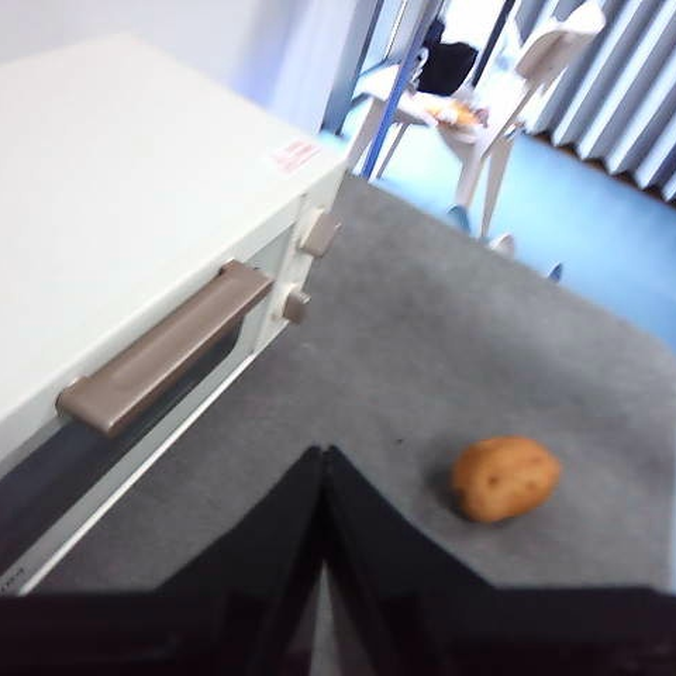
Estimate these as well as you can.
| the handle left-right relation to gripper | left |
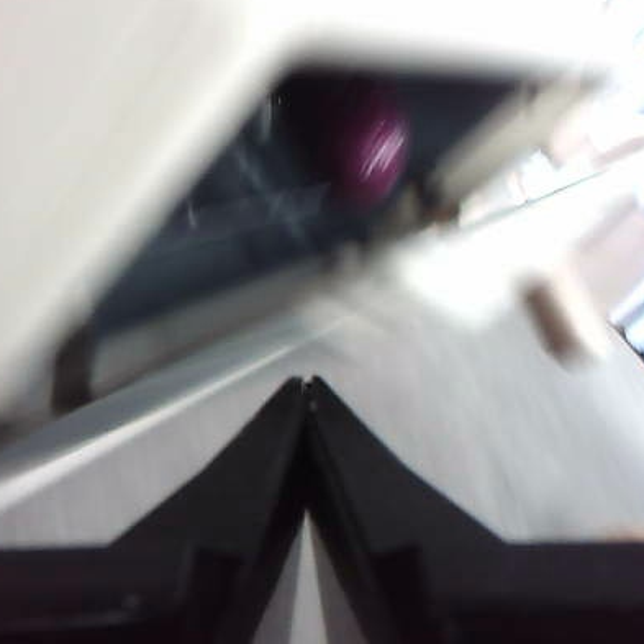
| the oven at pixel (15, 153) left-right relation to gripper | left |
